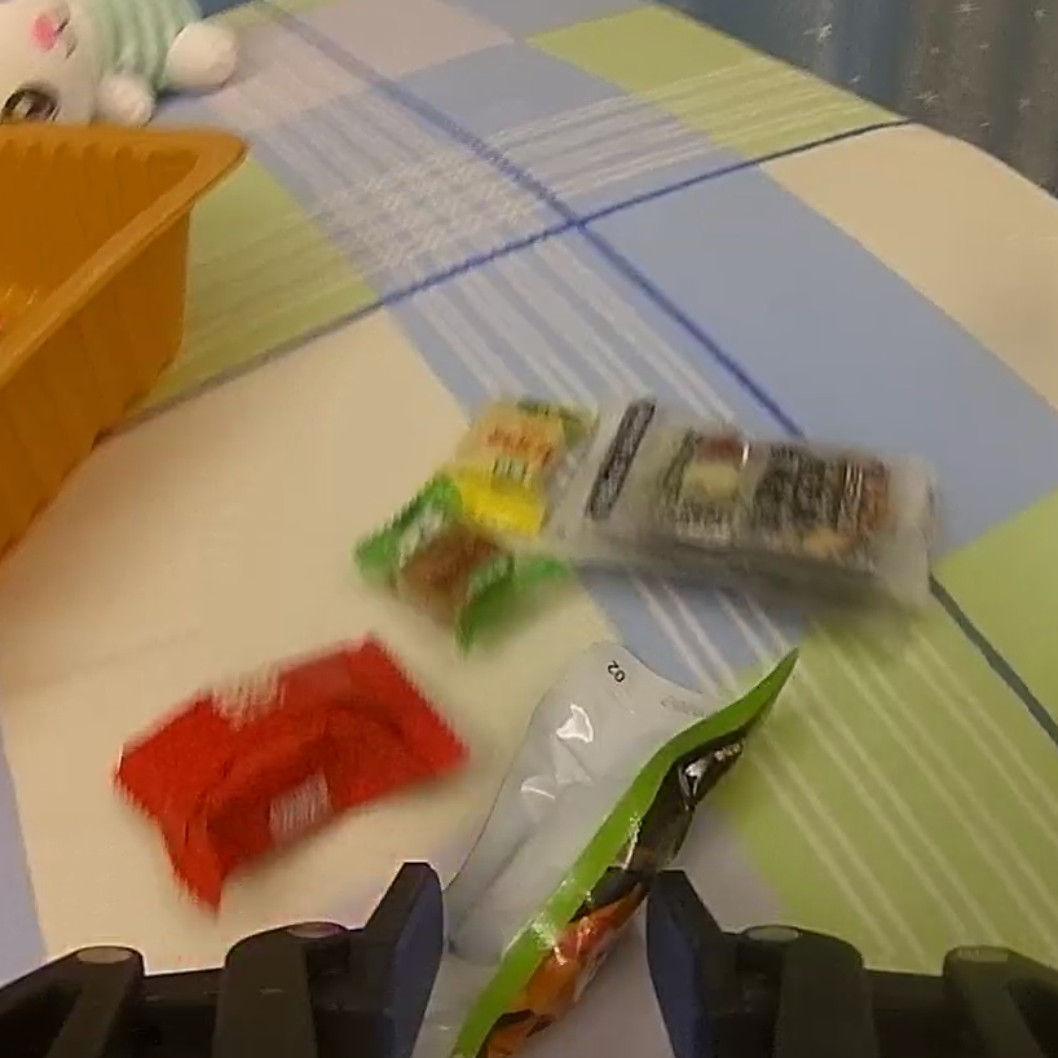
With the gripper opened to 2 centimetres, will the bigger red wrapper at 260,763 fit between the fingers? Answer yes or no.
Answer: no
